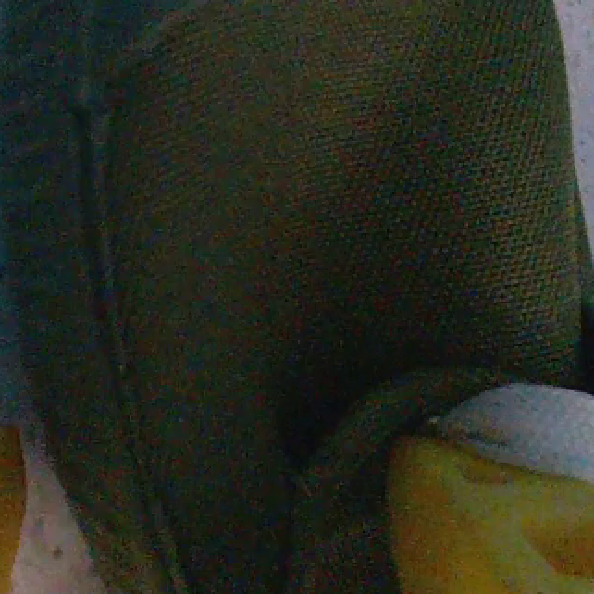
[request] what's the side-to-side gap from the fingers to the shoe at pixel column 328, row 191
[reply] Laterally, the shoe at pixel column 328, row 191 lies away from the gripper tips by 1.6 cm to the right.
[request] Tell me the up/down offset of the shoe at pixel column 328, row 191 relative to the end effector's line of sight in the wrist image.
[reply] In the wrist camera image, the vertical offset of the shoe at pixel column 328, row 191 from the gripper's pointing line is 3.2 cm up.
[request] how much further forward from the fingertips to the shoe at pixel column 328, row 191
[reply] The shoe at pixel column 328, row 191 lies ahead of the gripper tips, along the gripper axis, by 1.8 cm.
